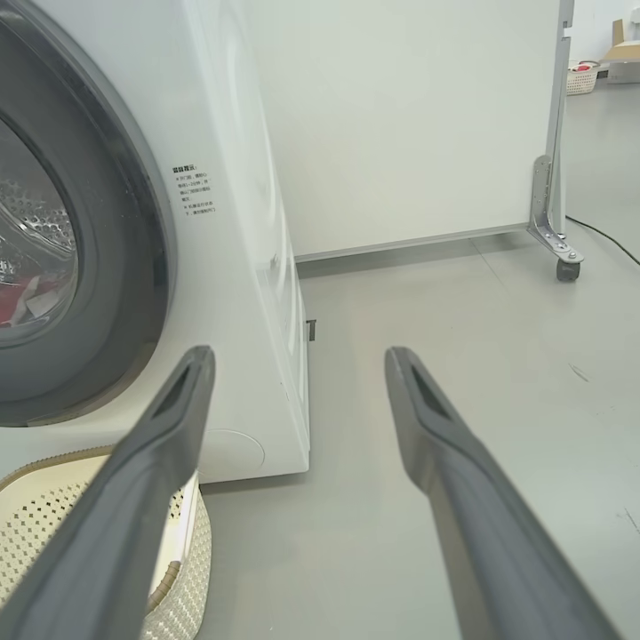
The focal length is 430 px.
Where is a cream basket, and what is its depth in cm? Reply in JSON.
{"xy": [23, 508], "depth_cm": 53.8}
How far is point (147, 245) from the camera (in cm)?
37.4
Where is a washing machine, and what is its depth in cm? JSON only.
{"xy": [4, 303], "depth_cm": 50.3}
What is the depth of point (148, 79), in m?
0.33
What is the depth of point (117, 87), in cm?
33.1
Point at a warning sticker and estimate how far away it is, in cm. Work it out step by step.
Pixel: (189, 176)
Edge pixels: (190, 165), (196, 214)
Size in the image = √((196 − 190)² + (214 − 165)²) = 49 px
Real size ≈ 4.0 cm
Distance = focal length × real size / size in the image = 430 × 4.0 / 49 = 35.1 cm
